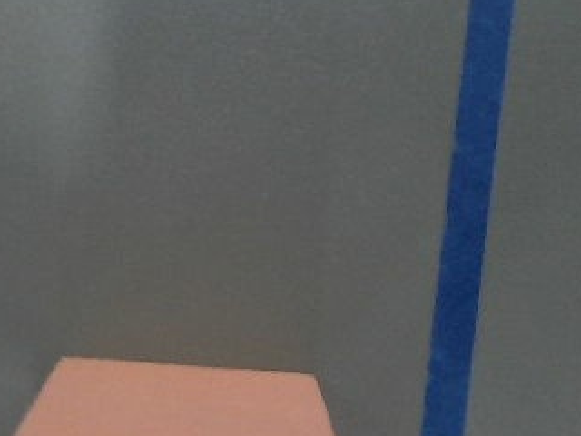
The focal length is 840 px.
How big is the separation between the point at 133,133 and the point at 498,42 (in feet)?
0.29

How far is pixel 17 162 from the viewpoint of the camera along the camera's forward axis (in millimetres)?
194

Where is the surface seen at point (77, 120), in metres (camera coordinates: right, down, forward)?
(-0.051, -0.023, 0.194)

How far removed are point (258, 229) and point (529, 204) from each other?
0.211 feet

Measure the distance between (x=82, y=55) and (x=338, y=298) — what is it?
3.32 inches

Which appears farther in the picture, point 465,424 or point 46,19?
point 465,424

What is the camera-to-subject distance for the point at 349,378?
0.687 feet

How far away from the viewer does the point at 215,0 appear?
0.19 metres

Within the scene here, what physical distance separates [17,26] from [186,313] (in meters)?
0.08

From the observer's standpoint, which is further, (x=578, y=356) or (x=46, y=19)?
(x=578, y=356)

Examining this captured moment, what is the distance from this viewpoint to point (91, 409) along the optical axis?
0.17 meters

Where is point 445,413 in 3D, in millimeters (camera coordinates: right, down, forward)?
(36, 46, 213)

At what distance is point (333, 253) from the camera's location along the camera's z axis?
0.20 m

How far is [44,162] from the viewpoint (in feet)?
0.64

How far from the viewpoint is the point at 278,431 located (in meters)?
0.17

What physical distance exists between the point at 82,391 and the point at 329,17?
101mm

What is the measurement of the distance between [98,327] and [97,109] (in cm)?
5.3

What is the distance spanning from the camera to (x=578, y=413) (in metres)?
0.22

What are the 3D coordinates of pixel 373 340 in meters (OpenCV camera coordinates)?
(0.019, 0.029, 0.209)

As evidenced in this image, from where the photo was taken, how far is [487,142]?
0.20m

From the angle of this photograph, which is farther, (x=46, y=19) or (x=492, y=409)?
(x=492, y=409)
